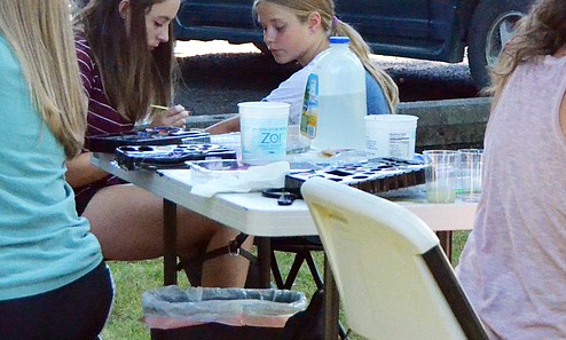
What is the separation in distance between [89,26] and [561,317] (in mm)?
1962

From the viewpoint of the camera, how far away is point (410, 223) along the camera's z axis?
8.09 ft

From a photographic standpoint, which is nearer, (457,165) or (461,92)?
(457,165)

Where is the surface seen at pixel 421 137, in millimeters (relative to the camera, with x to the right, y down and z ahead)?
(663, -154, 7226)

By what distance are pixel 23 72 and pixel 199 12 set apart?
539cm

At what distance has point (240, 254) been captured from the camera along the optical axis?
4211 mm

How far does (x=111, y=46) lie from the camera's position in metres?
4.16

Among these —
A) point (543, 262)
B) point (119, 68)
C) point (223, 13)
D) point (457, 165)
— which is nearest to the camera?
point (543, 262)

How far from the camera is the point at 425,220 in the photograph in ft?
10.1

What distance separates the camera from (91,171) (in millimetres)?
3985

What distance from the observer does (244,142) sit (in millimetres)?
3519

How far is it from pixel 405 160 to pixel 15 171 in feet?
2.87

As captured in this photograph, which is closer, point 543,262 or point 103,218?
point 543,262

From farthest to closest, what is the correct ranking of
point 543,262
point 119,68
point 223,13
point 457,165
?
1. point 223,13
2. point 119,68
3. point 457,165
4. point 543,262

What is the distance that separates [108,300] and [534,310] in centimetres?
113

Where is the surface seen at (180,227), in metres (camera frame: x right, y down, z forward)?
(-0.27, 0.15, 4.01)

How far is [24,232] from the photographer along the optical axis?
3.29 metres

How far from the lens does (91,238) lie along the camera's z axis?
3.43 m

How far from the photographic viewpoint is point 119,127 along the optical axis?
4.11m

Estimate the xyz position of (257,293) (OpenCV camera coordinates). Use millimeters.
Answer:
(-61, 295, 3584)

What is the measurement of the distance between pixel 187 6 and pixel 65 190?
5.27m

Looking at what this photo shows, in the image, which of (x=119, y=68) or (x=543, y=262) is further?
(x=119, y=68)

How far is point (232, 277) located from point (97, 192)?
0.43m
